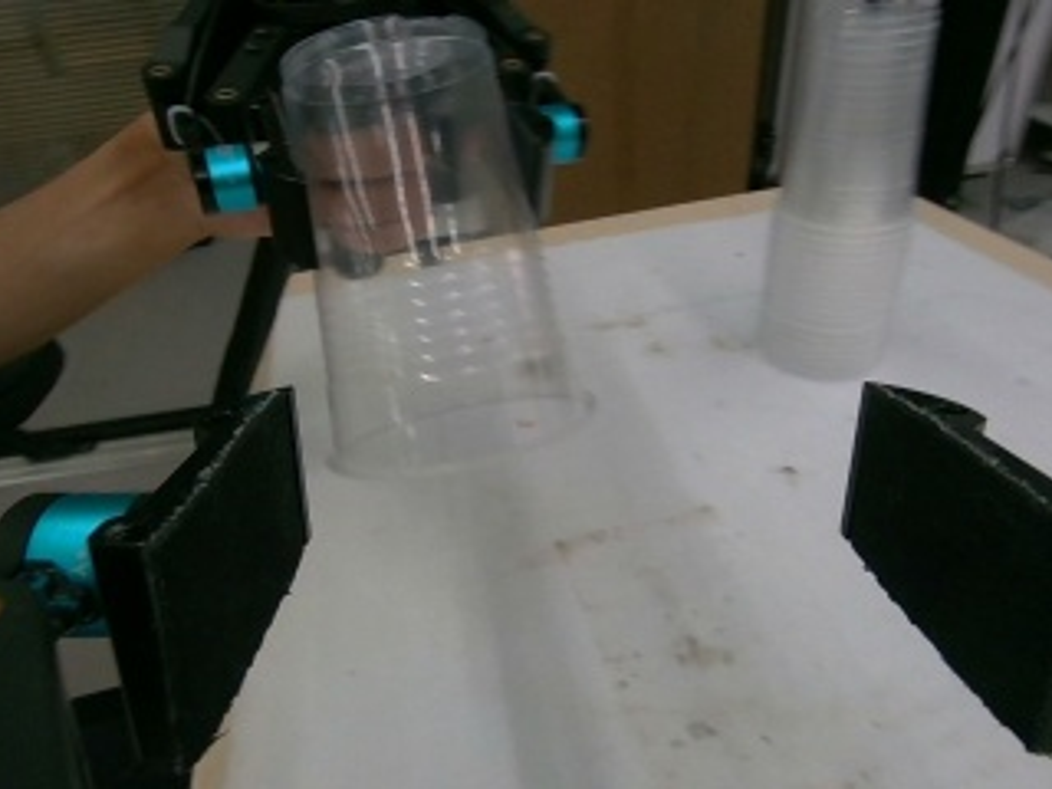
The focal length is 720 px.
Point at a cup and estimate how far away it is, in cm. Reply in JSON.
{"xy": [455, 386], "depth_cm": 13.5}
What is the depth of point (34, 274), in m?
0.363
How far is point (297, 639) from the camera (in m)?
0.290
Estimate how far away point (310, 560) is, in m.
0.325
